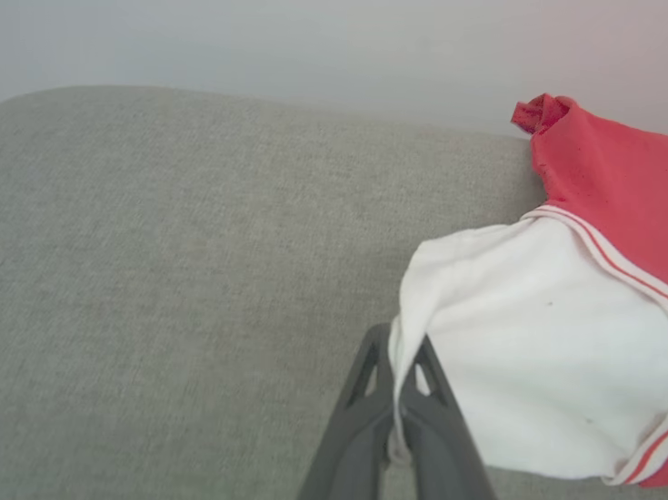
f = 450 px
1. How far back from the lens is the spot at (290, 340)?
21.4 centimeters
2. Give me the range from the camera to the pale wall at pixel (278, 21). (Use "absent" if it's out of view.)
42.5 centimeters
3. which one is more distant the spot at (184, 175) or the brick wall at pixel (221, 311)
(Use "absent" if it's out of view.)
absent
